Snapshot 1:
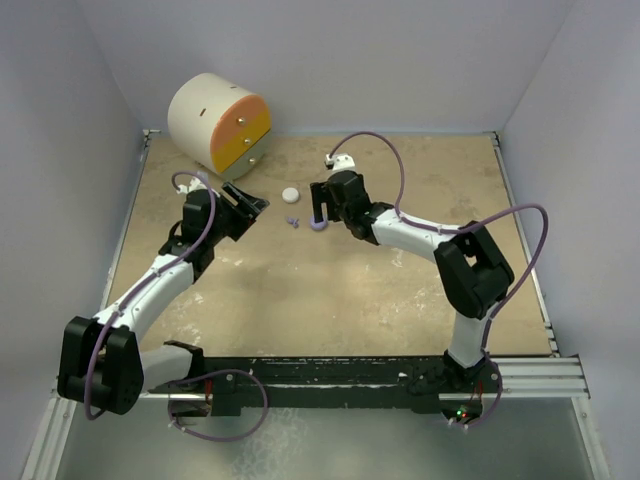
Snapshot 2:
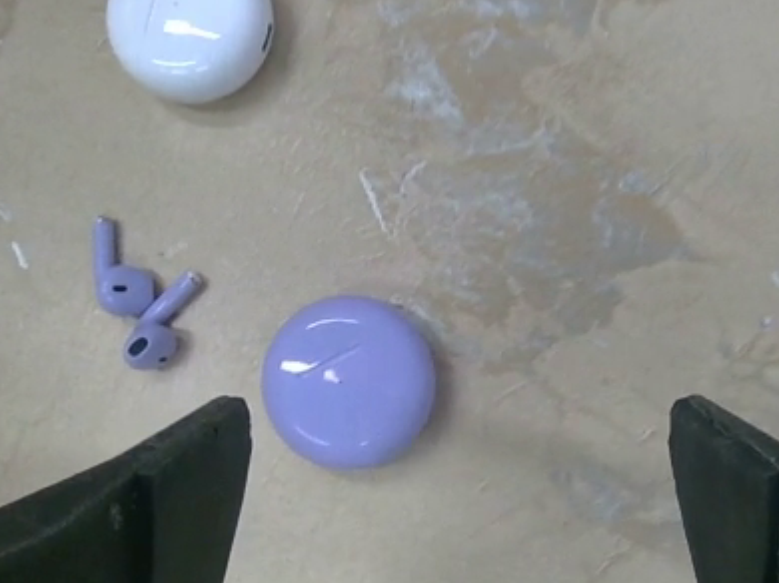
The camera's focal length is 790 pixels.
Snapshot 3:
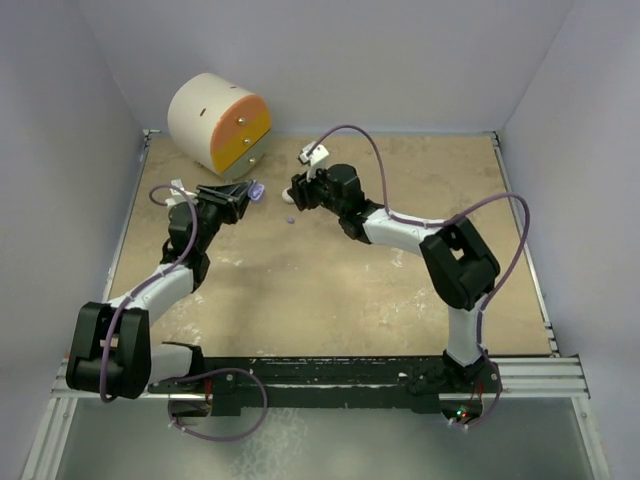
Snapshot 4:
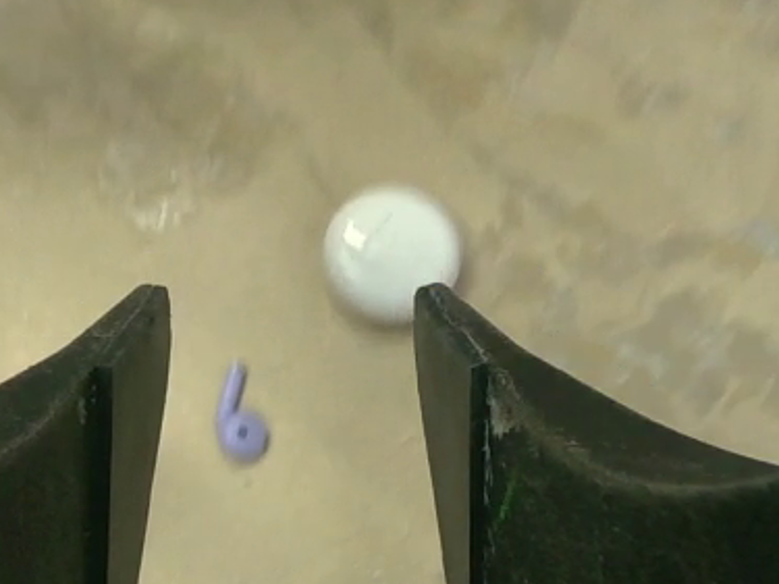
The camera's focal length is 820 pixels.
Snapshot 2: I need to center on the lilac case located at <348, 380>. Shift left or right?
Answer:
left
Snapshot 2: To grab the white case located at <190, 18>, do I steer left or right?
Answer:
left
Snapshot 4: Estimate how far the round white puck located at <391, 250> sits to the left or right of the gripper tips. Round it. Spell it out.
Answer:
right three centimetres
